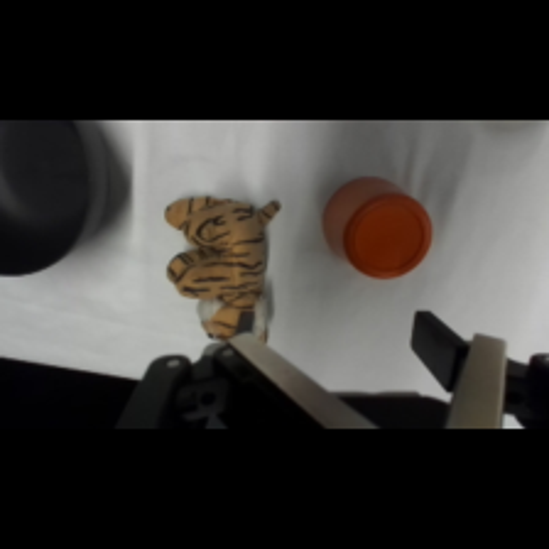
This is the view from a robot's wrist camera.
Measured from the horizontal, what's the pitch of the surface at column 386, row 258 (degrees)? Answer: 3
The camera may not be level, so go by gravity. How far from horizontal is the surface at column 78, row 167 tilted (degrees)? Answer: 1
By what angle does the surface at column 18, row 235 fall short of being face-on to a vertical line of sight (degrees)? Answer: 57
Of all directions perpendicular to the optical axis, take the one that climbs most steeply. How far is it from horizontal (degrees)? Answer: 17
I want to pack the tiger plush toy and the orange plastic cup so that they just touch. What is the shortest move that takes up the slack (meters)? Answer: 0.04
